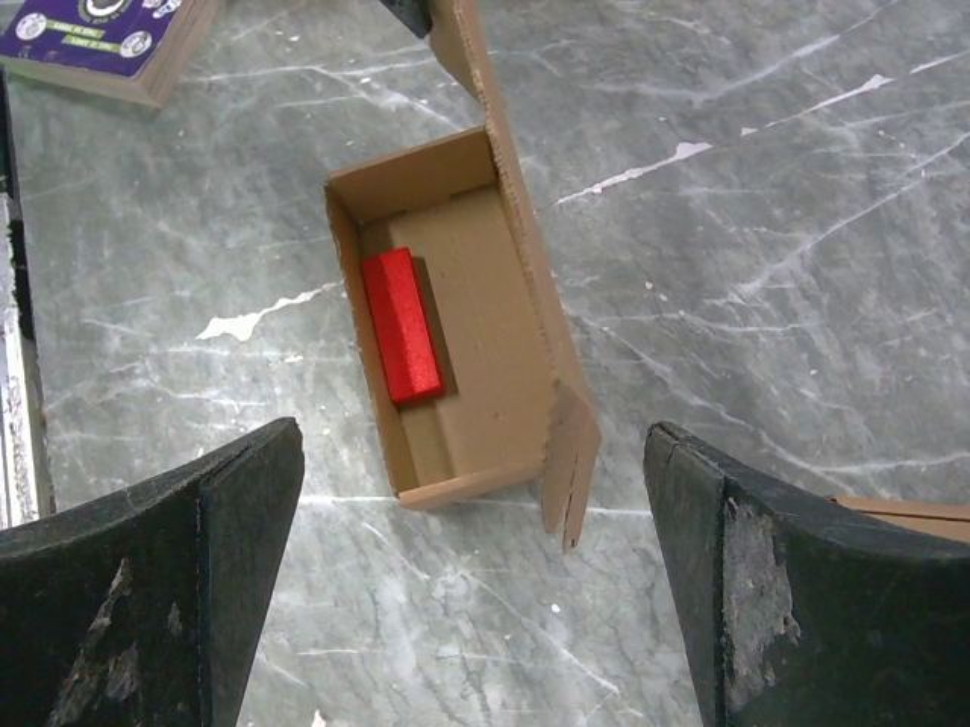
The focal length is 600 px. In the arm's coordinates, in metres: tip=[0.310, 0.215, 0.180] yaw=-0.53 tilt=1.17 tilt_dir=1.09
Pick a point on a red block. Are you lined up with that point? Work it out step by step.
Red block: at (413, 374)
Where the gripper would land if lowered vertically: (520, 476)
Offset right in the image: about -0.058 m
Offset up in the image: about 0.056 m
Image right, in the arm's axes = (cos(yaw), sin(yaw)) = (cos(-0.53), sin(-0.53)) = (0.863, -0.506)
Image up, in the arm's axes = (-sin(yaw), cos(yaw)) = (0.506, 0.863)
Move = offset right * image right + offset up * image up = -0.058 * (0.863, -0.506) + 0.056 * (0.506, 0.863) = (-0.022, 0.078) m
Target = tip + move = (0.310, 0.215) + (-0.022, 0.078) = (0.288, 0.293) m
Length of the move = sqrt((-0.022)^2 + 0.078^2) = 0.081 m
Lined up (within 0.02 m)? 0.081 >= 0.02, so no
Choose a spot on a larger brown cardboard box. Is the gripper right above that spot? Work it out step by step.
Larger brown cardboard box: at (513, 420)
Where the gripper would land if lowered vertically: (520, 476)
Offset right in the image: about -0.007 m
Offset up in the image: about 0.033 m
Image right, in the arm's axes = (cos(yaw), sin(yaw)) = (cos(-0.53), sin(-0.53)) = (0.863, -0.506)
Image up, in the arm's axes = (-sin(yaw), cos(yaw)) = (0.506, 0.863)
Move = offset right * image right + offset up * image up = -0.007 * (0.863, -0.506) + 0.033 * (0.506, 0.863) = (0.011, 0.032) m
Target = tip + move = (0.310, 0.215) + (0.011, 0.032) = (0.321, 0.247) m
Length of the move = sqrt(0.011^2 + 0.032^2) = 0.034 m
Lined up (within 0.02 m)? 0.034 >= 0.02, so no
